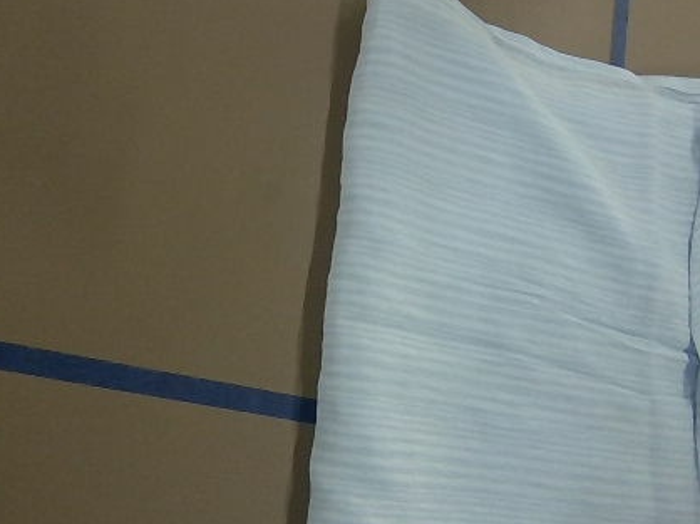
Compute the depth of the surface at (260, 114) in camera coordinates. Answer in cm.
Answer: Roughly 33.4 cm
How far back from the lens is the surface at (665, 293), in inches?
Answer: Roughly 15.8 in
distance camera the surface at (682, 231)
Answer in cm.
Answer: Roughly 41.2 cm
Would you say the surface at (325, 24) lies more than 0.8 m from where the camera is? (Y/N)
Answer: N
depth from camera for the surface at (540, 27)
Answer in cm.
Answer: Roughly 39.9 cm
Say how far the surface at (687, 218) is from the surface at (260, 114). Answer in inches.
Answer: Roughly 9.3 in
